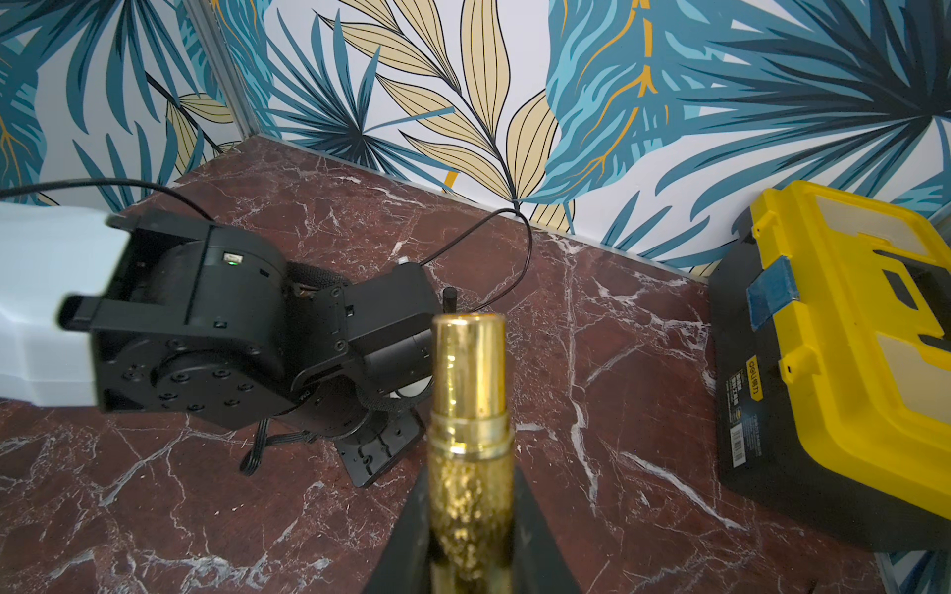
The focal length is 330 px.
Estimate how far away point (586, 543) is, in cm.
32.9
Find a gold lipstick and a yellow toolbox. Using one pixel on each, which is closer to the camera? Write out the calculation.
Gold lipstick: pixel (469, 370), depth ≈ 7.1 cm
Yellow toolbox: pixel (833, 329), depth ≈ 29.0 cm
Comparison: 7.1 < 29.0
Closer: gold lipstick
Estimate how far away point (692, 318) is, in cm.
51.4
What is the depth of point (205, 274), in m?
0.149
